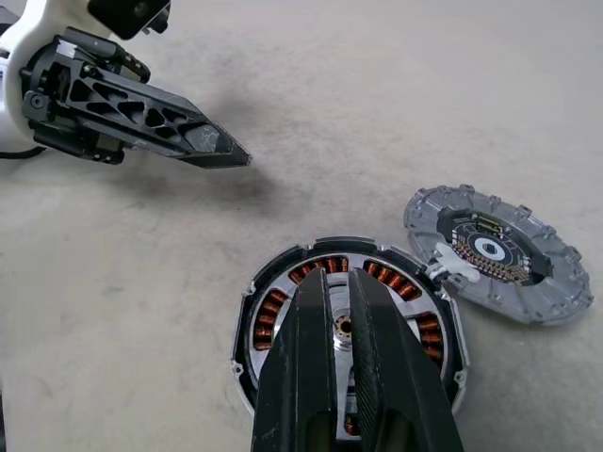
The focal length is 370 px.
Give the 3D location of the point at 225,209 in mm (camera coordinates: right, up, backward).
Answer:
(-44, 10, -225)

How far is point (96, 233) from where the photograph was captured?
218 mm

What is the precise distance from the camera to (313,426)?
0.191 feet

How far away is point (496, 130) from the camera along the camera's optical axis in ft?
0.850

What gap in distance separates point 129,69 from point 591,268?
261 mm

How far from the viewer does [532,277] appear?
0.171 meters

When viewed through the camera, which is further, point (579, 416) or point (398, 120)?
point (398, 120)

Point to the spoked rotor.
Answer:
(341,326)

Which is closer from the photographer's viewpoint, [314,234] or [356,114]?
[314,234]

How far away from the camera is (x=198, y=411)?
0.155m

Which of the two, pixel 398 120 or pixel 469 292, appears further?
pixel 398 120

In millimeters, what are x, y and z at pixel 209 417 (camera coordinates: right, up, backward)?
(-37, -80, -153)

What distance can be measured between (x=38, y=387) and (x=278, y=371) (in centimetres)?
15.5

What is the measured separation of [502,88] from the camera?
29.0 cm

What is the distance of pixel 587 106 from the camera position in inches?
10.62

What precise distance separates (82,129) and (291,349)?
0.162 meters

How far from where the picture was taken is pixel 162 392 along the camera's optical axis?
160 millimetres

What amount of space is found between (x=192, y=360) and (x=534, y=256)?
17.2 centimetres
